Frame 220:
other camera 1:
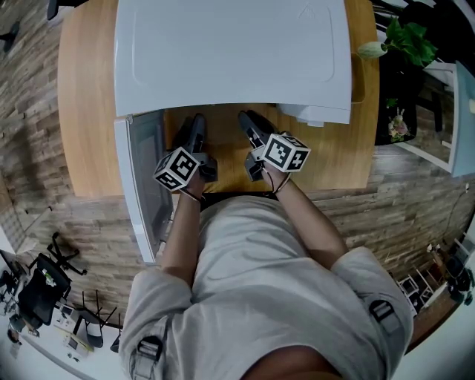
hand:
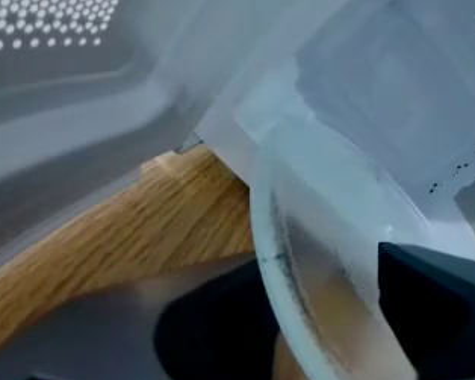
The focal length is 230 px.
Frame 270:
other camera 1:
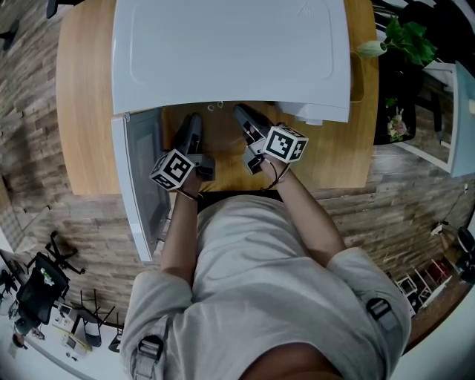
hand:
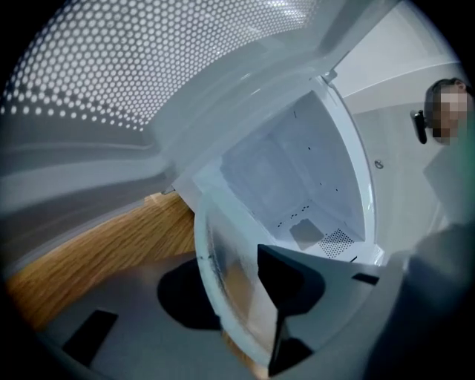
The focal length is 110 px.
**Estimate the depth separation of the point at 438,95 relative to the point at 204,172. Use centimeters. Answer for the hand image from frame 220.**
~6.2 centimeters.

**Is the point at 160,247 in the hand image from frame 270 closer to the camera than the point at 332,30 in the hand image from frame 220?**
Yes.

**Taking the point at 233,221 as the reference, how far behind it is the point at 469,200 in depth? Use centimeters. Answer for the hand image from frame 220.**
~4.7 centimeters.

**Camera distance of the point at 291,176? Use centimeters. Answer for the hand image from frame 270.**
~33.6 centimeters.

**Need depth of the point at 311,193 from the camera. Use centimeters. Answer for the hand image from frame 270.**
~32.3 centimeters.

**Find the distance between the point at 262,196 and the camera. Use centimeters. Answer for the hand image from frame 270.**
~37.2 centimeters.

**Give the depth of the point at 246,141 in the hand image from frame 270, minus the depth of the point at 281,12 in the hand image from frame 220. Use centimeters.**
21.6 centimeters.

